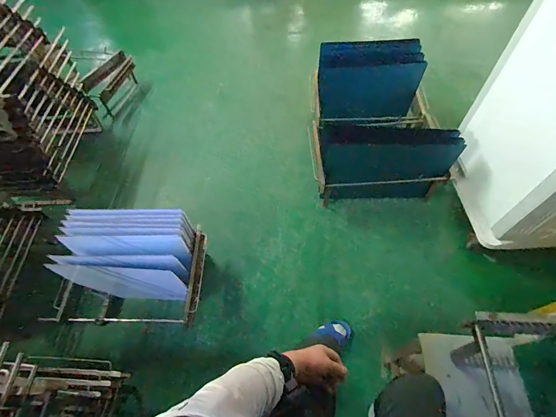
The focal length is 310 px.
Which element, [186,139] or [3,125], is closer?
[3,125]

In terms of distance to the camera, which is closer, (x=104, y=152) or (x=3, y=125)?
(x=3, y=125)

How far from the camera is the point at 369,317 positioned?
146.6 cm

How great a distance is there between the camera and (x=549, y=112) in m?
1.19

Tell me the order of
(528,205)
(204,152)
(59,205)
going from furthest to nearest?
(204,152), (59,205), (528,205)

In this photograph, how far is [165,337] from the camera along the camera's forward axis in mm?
1390

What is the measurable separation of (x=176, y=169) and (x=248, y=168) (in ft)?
1.55

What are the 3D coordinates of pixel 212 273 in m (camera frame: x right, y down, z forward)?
(-0.325, 0.316, 1.512)

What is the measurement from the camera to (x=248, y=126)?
234.9 cm

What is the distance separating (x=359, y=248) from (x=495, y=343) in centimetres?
81.8

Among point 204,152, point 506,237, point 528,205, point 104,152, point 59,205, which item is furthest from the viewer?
point 204,152

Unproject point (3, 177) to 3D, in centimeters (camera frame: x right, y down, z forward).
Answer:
(-121.4, -13.9, 131.9)

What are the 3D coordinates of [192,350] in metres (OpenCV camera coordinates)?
(-0.385, 0.634, 1.380)

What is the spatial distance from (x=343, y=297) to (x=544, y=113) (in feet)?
3.52

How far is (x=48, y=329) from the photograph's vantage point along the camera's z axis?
1.22m

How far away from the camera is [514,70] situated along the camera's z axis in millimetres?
1298

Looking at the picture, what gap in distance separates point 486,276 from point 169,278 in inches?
59.56

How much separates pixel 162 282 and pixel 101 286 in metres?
0.27

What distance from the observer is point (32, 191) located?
1.51 metres

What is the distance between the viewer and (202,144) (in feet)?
7.35

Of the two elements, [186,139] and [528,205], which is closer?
[528,205]

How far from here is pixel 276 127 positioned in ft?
7.49

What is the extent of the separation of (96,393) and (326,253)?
1136 mm
